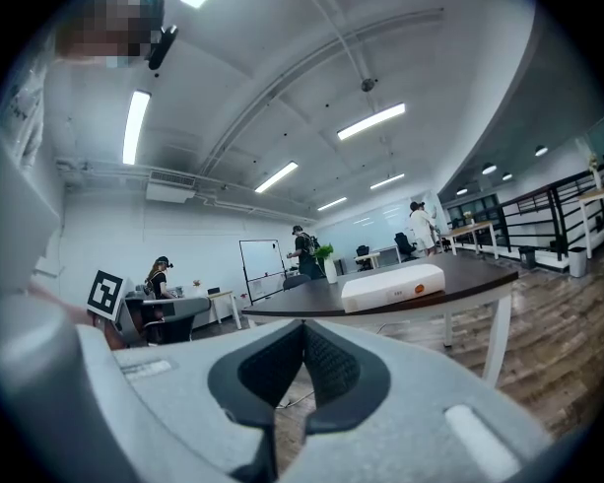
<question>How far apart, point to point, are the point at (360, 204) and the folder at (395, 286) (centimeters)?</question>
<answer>I get 615.3 centimeters.</answer>
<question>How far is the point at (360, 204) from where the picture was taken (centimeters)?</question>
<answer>Looks like 591.3 centimeters.</answer>
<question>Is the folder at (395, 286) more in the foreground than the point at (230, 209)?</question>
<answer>Yep.</answer>
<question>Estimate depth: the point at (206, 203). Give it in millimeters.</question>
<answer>It's roughly 3295 millimeters from the lens.</answer>
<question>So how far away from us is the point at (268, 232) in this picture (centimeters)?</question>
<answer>Roughly 518.3 centimeters.</answer>
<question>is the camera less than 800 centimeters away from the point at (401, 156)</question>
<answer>Yep.</answer>
